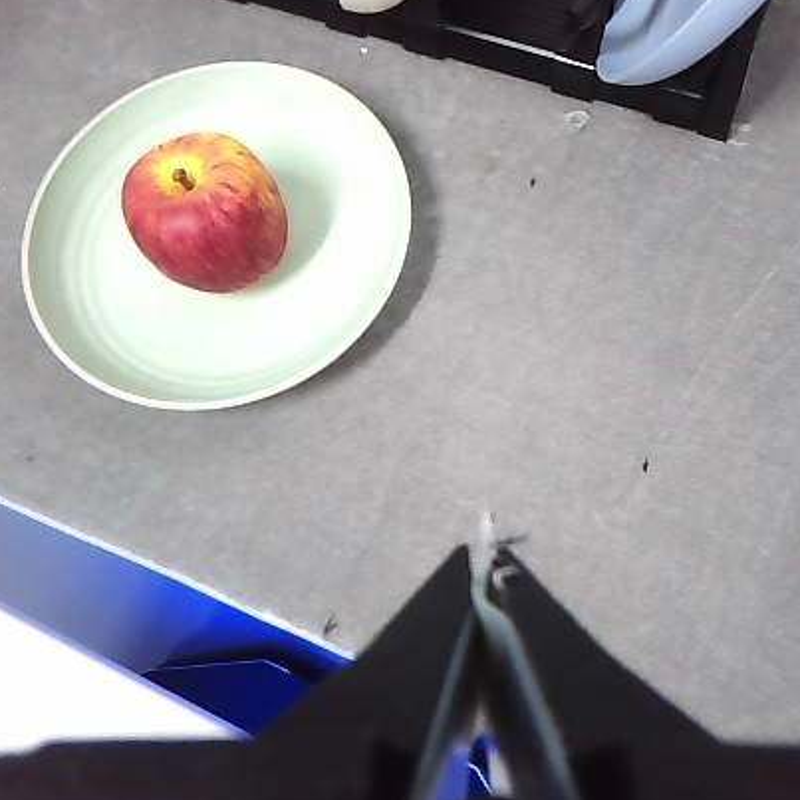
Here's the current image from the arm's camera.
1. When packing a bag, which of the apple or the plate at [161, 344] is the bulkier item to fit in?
the plate
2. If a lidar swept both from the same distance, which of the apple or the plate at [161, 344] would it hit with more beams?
the plate
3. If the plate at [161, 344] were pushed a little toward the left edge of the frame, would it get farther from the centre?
yes
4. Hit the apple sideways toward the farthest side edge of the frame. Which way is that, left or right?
right
